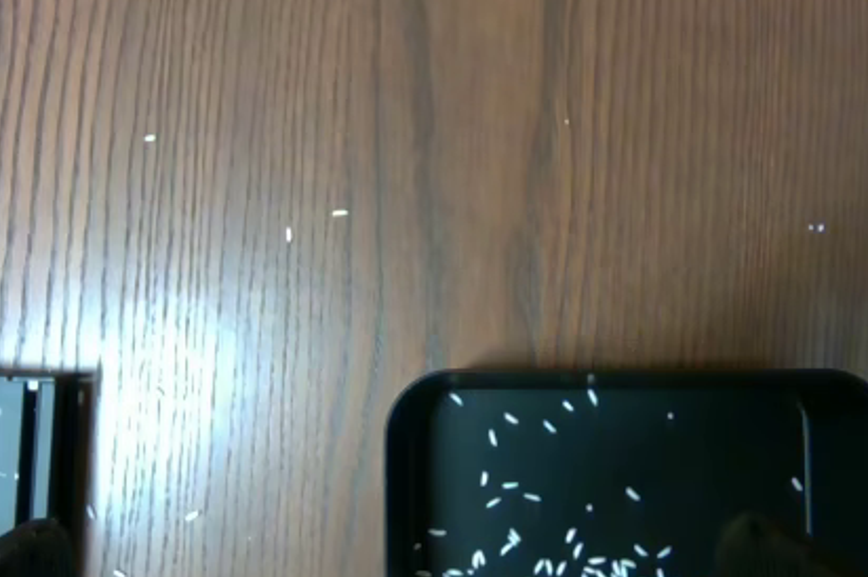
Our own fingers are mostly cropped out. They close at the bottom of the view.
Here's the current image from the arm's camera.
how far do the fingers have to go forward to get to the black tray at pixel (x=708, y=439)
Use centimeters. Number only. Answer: 16
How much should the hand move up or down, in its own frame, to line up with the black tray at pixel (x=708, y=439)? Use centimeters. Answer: down 10
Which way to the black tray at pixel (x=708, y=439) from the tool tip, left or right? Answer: right
